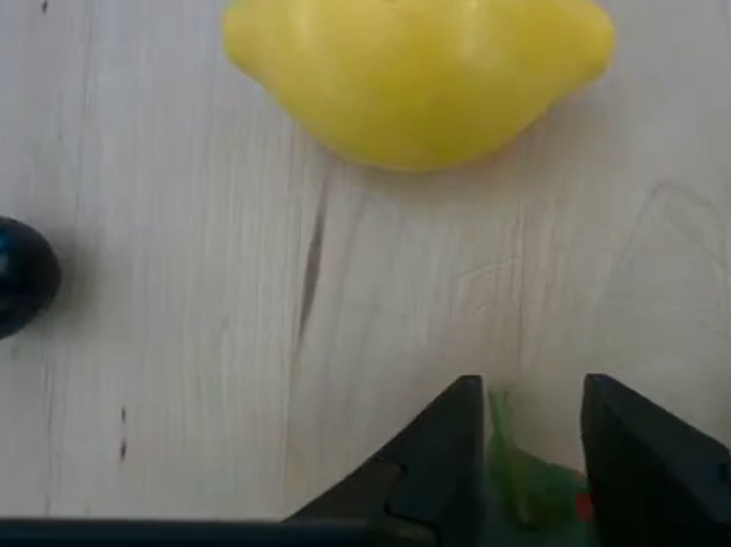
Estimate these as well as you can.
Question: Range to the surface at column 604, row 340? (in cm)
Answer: approximately 10.9 centimeters

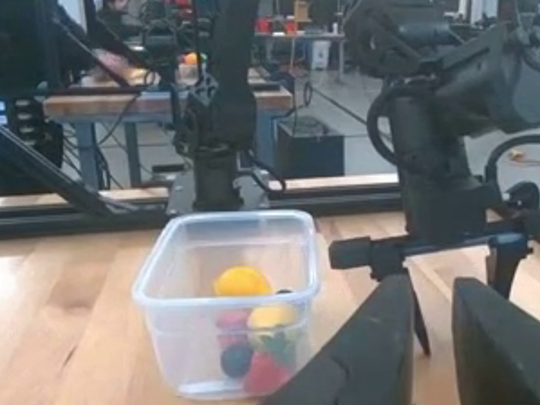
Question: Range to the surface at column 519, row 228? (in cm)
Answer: approximately 42.9 centimeters

